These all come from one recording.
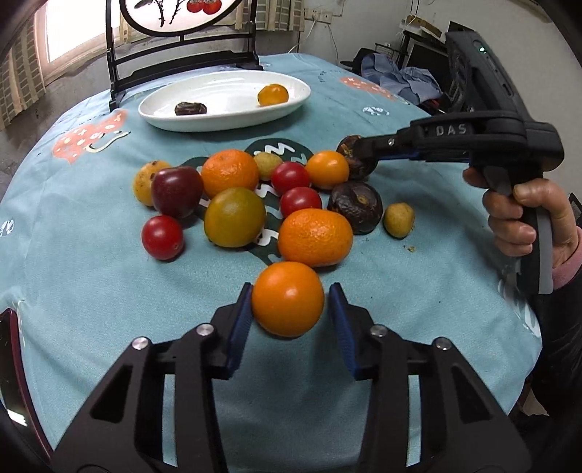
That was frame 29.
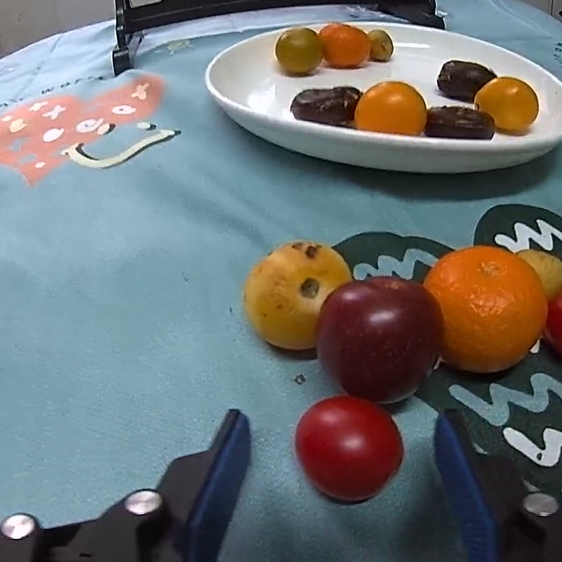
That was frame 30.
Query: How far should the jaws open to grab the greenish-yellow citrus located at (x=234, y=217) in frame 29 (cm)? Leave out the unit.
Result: 3.9
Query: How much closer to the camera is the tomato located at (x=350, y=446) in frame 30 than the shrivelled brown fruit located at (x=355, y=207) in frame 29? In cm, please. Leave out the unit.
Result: 4.4
